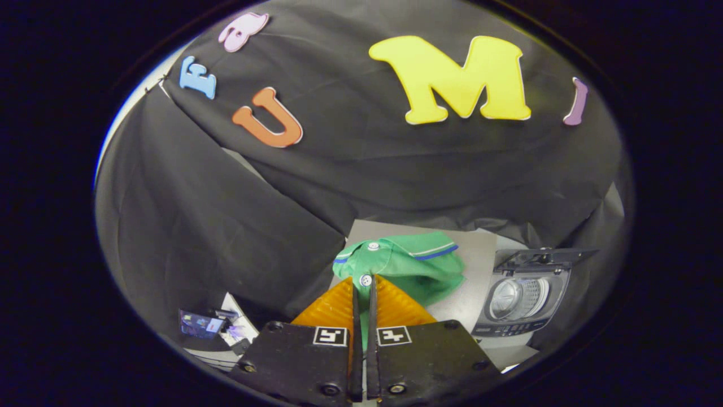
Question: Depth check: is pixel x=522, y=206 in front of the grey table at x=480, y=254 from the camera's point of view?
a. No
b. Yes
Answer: a

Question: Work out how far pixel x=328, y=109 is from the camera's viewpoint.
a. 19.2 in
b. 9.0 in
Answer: a

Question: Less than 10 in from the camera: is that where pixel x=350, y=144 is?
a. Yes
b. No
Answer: b

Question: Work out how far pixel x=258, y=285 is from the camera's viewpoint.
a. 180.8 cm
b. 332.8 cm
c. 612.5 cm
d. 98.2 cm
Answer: d

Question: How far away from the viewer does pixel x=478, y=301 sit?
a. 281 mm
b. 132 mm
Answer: a

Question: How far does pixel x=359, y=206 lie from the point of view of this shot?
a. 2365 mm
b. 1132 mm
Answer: b

